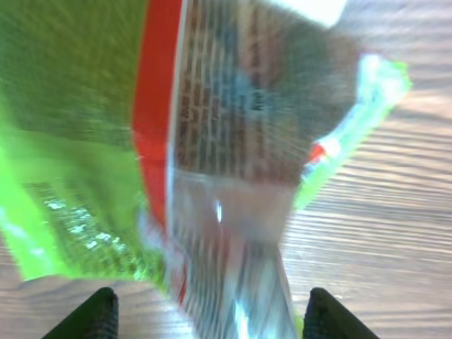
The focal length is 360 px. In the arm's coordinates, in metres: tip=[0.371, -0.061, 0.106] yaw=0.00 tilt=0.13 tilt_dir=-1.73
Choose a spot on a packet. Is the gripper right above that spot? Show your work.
Packet: pixel (160, 108)
Going straight down, the gripper lands at: (210, 131)
Gap right in the picture ≈ -0.026 m
Gap up in the picture ≈ 0.012 m
Picture right, in the arm's axes = (cos(yaw), sin(yaw)) = (cos(0.00), sin(0.00)) = (1.000, 0.000)
Picture up, in the arm's axes = (-sin(yaw), cos(yaw)) = (0.000, 1.000)
Move = gap right · picture right + gap up · picture up = -0.026 · (1.000, 0.000) + 0.012 · (0.000, 1.000) = (-0.026, 0.012) m
Goal = tip + move = (0.371, -0.061) + (-0.026, 0.012) = (0.345, -0.049) m
Length of the move = √((-0.026)² + 0.012²) = 0.029 m
Lined up (within 0.02 m)? 0.029 ≥ 0.02, so no
